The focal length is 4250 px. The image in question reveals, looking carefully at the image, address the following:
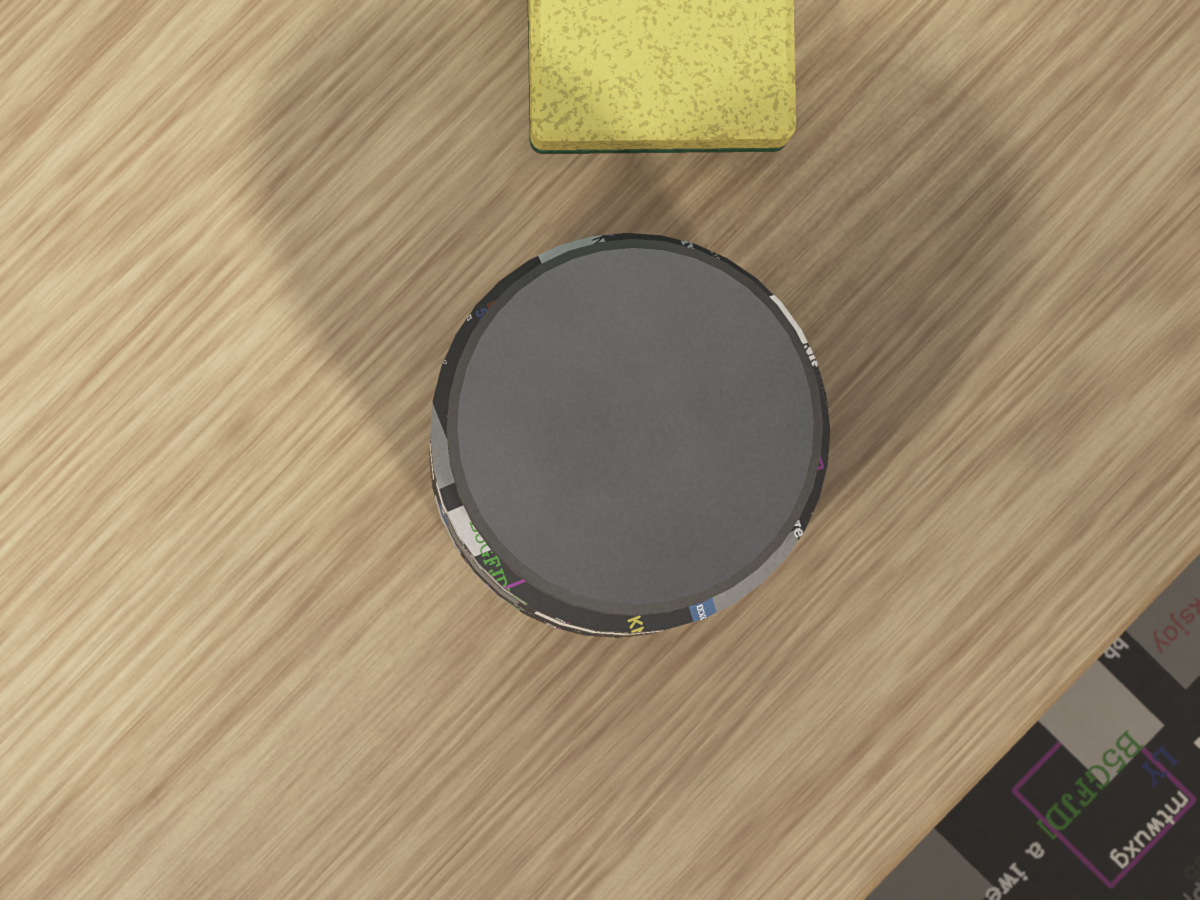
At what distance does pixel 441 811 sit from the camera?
92.2cm

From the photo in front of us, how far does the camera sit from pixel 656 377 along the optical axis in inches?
32.84

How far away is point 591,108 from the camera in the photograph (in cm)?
90.8

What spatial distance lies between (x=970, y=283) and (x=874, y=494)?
5.1cm

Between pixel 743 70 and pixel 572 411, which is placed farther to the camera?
pixel 743 70

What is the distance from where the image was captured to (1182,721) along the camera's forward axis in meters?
1.745

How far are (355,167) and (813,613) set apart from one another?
140mm

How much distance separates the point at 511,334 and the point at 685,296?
3.5 cm

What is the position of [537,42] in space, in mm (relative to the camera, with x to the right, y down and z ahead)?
(-13, -87, 909)

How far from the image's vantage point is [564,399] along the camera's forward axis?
0.833 meters

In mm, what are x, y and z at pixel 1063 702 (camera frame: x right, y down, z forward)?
(190, 104, 1744)

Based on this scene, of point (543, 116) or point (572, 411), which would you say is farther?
point (543, 116)

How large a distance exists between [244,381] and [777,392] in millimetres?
144

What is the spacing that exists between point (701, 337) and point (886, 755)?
0.135m

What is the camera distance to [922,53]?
0.937 m

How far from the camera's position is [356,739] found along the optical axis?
92.2 cm

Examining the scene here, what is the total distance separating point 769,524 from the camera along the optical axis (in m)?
0.833

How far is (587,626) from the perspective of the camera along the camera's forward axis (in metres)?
0.851

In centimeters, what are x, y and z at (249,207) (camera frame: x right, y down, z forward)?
(-7.6, -5.3, 92.8)

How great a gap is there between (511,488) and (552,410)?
17 millimetres

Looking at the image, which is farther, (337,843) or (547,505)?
(337,843)
